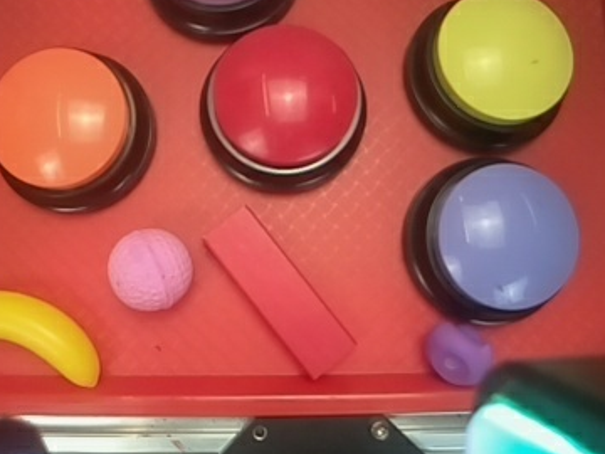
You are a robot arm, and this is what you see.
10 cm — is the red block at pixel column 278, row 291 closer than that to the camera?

no

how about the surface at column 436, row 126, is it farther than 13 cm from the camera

yes

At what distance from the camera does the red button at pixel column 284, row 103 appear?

26.8 cm

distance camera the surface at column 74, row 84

26.6 cm

